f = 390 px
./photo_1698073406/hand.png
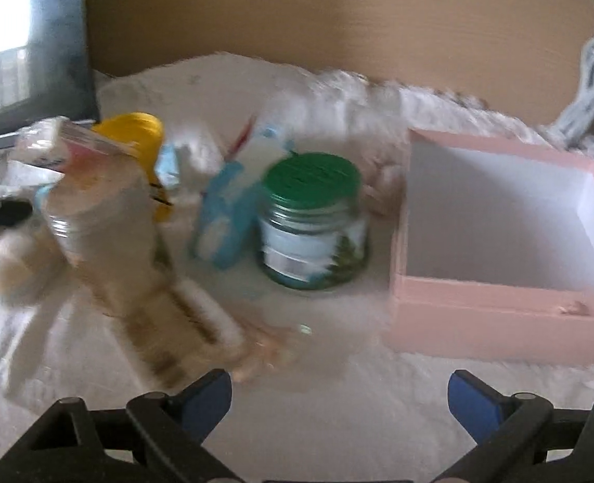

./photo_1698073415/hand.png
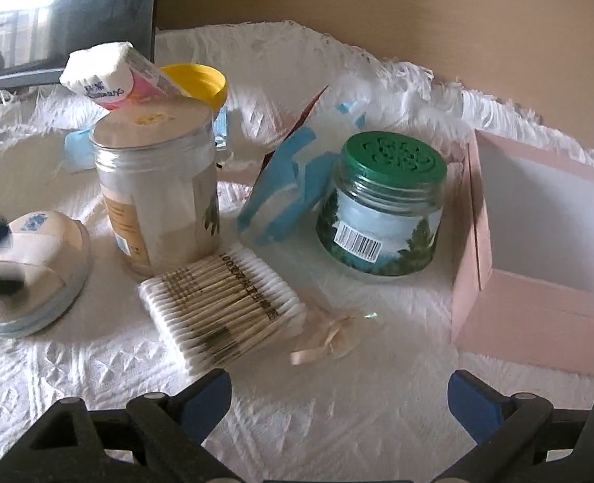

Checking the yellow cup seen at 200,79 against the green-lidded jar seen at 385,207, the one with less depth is the green-lidded jar.
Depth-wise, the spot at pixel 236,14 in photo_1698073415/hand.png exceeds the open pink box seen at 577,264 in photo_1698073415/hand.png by 3.9 in.
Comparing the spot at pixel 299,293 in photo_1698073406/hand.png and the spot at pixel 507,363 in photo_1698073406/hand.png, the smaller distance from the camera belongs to the spot at pixel 507,363 in photo_1698073406/hand.png.
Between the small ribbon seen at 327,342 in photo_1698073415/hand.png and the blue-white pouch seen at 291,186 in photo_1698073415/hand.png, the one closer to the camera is the small ribbon.
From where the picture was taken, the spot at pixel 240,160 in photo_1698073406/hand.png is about 11.0 in away.
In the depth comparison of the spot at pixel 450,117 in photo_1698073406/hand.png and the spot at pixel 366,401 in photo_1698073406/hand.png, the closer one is the spot at pixel 366,401 in photo_1698073406/hand.png.
